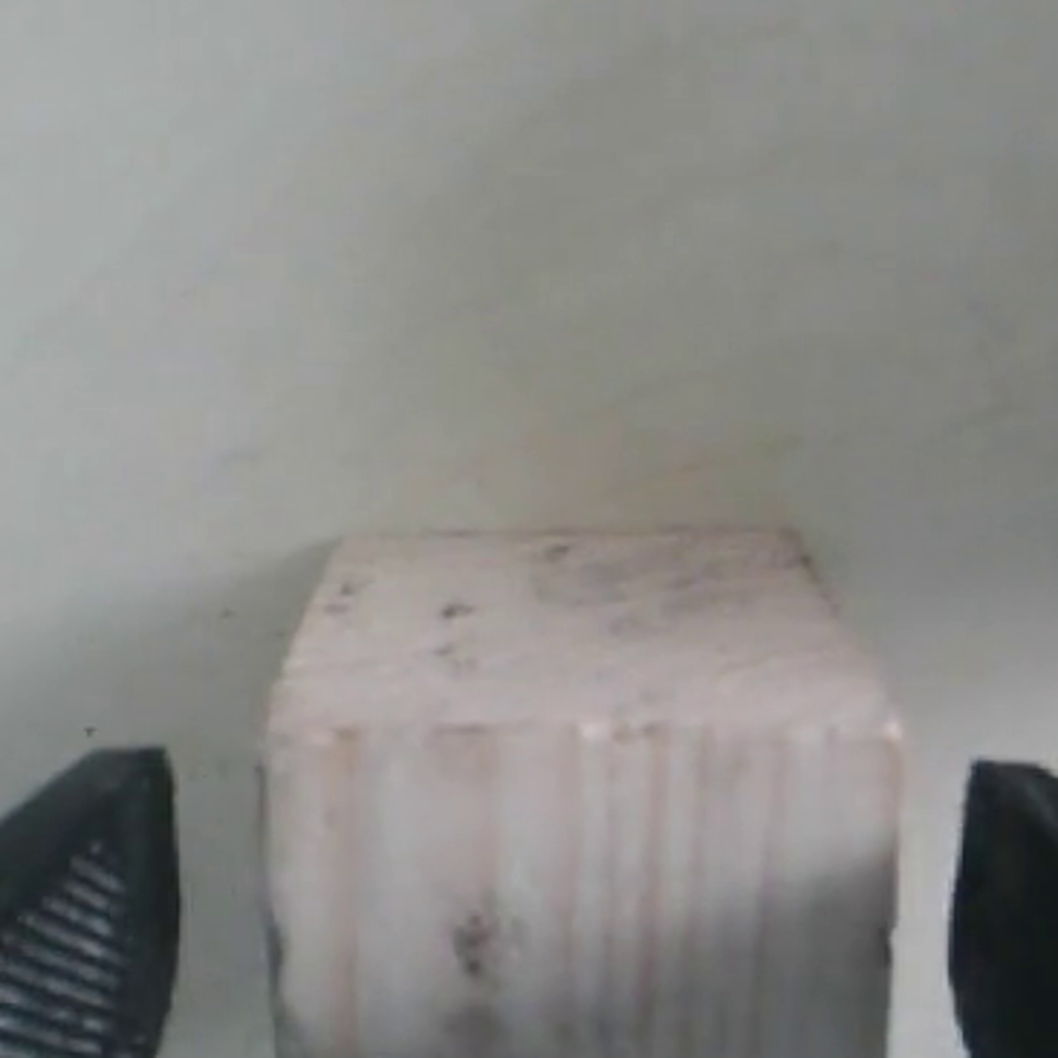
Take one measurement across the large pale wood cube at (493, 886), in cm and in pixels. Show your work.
Actual span ≈ 4.7 cm
Edge pixels: (270, 886), (894, 886)
Span in the image = 894 - 270 = 624 px
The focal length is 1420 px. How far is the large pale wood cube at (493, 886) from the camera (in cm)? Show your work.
Depth = focal length · actual span / span in the image = 1420 · 4.7 / 624 = 10.7 cm
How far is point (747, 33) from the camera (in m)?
0.14
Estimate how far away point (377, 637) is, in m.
0.12
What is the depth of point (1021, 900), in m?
0.10
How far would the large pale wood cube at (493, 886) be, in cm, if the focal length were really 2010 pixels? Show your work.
Depth = focal length · actual span / span in the image = 2010 · 4.7 / 624 = 15.1 cm
